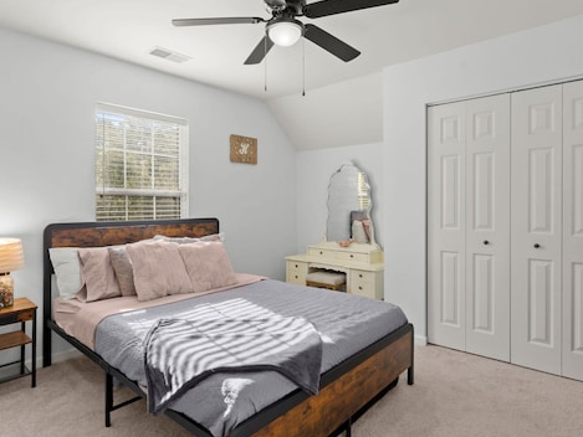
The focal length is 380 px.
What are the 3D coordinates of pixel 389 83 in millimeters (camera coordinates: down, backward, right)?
(-1309, -3709, 945)

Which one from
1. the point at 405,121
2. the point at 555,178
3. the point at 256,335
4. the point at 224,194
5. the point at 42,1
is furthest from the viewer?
the point at 224,194

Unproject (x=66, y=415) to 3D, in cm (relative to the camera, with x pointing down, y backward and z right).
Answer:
(121, -234, -139)

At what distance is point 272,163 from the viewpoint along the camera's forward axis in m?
5.08

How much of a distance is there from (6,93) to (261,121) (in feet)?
9.03

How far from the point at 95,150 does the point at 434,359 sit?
3462 millimetres

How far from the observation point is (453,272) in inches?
136

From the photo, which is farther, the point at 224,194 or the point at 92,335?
the point at 224,194

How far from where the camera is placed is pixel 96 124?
3380 millimetres

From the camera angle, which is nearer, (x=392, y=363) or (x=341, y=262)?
(x=392, y=363)

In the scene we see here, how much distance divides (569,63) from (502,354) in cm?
229

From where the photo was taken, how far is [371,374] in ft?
7.59

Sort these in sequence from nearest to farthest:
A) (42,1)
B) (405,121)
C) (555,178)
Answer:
1. (42,1)
2. (555,178)
3. (405,121)

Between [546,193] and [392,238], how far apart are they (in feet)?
4.28

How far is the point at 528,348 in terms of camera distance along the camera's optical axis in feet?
10.1

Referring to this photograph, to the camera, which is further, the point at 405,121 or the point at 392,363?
the point at 405,121

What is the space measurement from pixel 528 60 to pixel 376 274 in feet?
7.97

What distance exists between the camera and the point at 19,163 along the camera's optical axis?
9.56 ft

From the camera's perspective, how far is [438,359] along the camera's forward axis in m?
3.27

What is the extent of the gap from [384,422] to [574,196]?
2.11 m

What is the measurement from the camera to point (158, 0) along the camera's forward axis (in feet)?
7.97

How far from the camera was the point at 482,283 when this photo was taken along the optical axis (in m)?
3.30

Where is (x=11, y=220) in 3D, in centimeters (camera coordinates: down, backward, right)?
(1, -289, -217)
